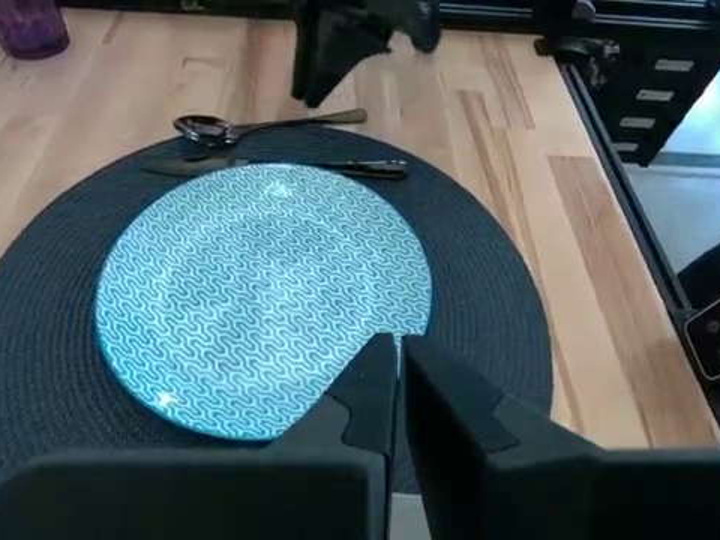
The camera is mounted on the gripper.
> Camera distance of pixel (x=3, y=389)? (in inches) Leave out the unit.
11.1
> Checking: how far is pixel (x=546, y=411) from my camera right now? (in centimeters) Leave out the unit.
30.1
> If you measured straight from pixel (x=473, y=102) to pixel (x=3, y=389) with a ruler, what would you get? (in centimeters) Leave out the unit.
46.1
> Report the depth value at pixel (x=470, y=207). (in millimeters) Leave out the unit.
402
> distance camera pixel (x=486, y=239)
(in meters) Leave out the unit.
0.382
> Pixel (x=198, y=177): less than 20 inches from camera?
Yep
